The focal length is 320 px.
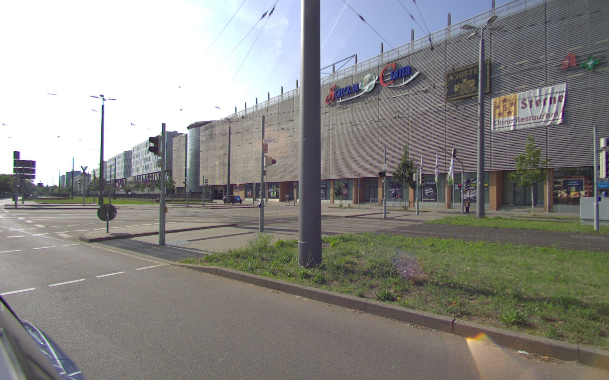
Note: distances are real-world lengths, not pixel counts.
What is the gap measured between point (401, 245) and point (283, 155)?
2404 inches

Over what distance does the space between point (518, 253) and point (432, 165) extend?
37198 mm

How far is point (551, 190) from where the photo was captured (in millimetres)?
33360

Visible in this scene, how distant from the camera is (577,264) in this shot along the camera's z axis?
6.91 metres

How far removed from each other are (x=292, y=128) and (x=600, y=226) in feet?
180

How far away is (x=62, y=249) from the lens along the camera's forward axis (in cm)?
883

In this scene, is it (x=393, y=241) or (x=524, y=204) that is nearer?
(x=393, y=241)

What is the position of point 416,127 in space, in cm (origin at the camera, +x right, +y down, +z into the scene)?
(1674, -853, 4518)

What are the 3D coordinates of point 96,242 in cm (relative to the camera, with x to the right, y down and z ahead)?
(-643, 165, 1003)

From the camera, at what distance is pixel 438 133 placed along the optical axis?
4229cm

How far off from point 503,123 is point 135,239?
130ft

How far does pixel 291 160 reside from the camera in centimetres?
6764

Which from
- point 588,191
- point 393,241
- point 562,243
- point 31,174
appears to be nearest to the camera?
point 393,241

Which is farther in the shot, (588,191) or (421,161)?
(421,161)

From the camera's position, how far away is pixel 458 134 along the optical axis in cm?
4077

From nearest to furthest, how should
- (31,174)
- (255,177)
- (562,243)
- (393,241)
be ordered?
(393,241)
(562,243)
(31,174)
(255,177)

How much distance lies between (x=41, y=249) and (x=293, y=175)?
57.4 m

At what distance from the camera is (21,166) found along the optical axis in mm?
36578

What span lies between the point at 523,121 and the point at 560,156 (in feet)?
17.0

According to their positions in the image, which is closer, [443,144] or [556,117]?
[556,117]

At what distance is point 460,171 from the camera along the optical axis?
131 ft

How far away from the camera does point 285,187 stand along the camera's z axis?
71.1 metres

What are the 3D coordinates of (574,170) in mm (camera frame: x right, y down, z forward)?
(27954, -1852, 32209)
